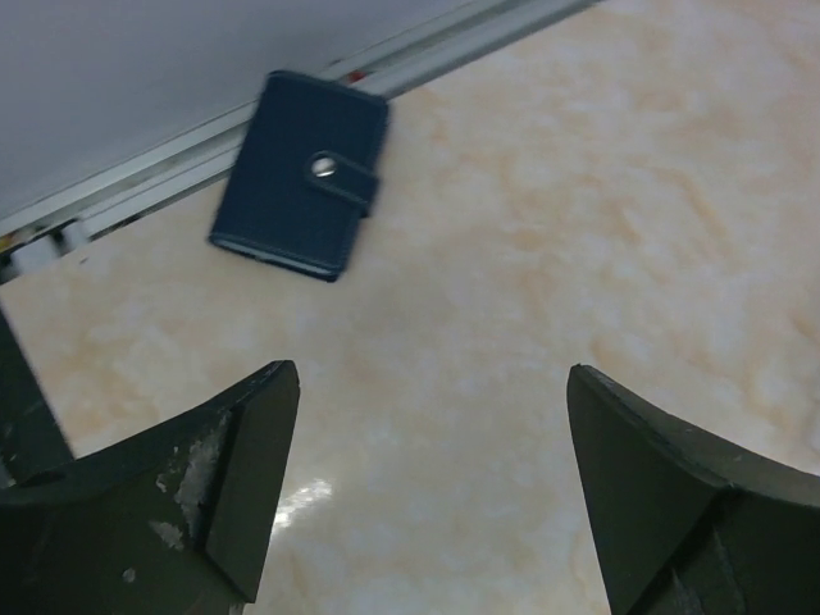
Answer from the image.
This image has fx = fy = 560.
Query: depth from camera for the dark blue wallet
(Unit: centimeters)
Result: about 29.6 cm
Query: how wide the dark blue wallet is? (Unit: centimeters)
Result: about 7.5 cm
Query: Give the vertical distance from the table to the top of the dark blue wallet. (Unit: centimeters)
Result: about 2.4 cm
